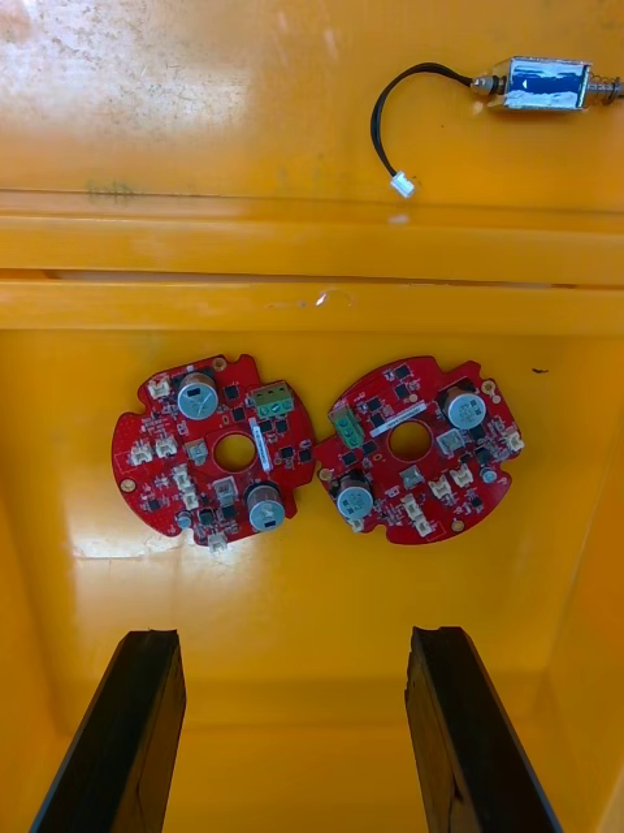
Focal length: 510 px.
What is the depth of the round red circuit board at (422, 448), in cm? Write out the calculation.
True size ≈ 9.0 cm
Edges: (330, 494), (507, 406)
Size in the image = √((507 - 330)² + (494 - 406)²) = 198 px
Depth = focal length · true size / size in the image = 510 · 9.0 / 198 = 23.2 cm
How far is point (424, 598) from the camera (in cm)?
28.6
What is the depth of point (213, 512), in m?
0.242
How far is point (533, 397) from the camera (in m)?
0.241
